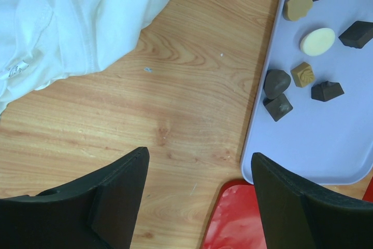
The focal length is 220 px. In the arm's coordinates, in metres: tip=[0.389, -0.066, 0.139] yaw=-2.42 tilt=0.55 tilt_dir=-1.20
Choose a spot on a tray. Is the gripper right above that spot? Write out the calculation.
Tray: at (339, 145)
Going straight down, the gripper lands at: (179, 105)
Error right in the image ≈ 0.238 m
Error up in the image ≈ -0.071 m
Image right, in the arm's axes = (cos(yaw), sin(yaw)) = (cos(-2.42), sin(-2.42)) = (-0.751, -0.661)
Image up, in the arm's axes = (-sin(yaw), cos(yaw)) = (0.661, -0.751)
Move = error right × image right + error up × image up = 0.238 × (-0.751, -0.661) + (-0.071) × (0.661, -0.751) = (-0.226, -0.104) m
Target = tip + move = (0.389, -0.066) + (-0.226, -0.104) = (0.163, -0.170) m
Length of the move = √((-0.226)² + (-0.104)²) = 0.249 m
Lined up (within 0.02 m)? 0.249 ≥ 0.02, so no
